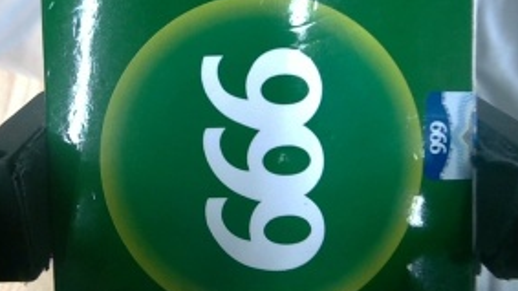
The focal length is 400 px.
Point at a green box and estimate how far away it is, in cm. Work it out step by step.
Pixel: (259, 17)
Opposite edges: (48, 114), (469, 114)
Span in pixels = 469 - 48 = 421 px
Physical span ≈ 7.8 cm
Distance = focal length × physical span / span in pixels = 400 × 7.8 / 421 = 7.4 cm
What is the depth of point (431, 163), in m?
0.072
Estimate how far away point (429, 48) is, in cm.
7.0
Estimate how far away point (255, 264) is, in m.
0.074
